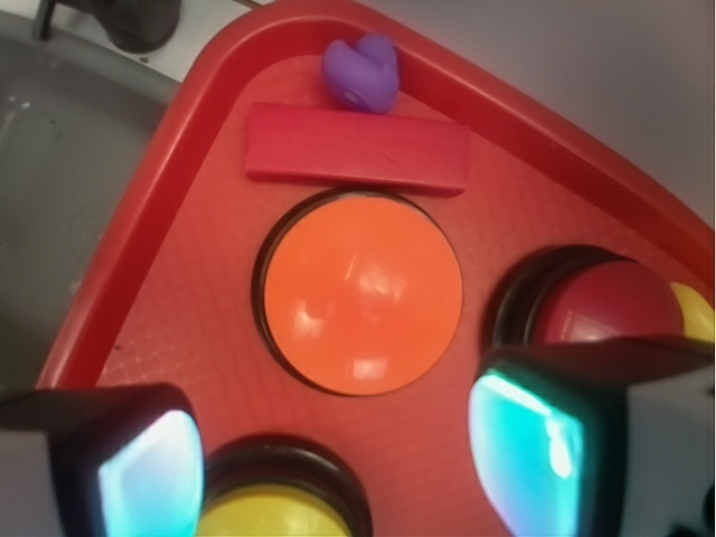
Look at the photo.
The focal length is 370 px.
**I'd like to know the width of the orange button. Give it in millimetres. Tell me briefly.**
The orange button: about 75 mm.

